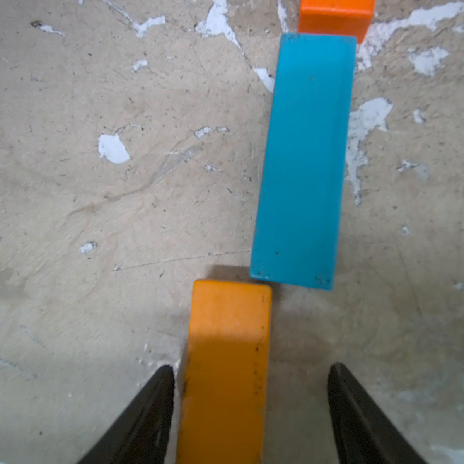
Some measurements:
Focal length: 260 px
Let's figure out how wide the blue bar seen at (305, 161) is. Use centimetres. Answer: 2.8 centimetres
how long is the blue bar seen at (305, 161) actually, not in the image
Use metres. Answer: 0.089 metres
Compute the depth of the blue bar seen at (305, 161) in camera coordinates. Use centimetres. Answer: 9.5 centimetres
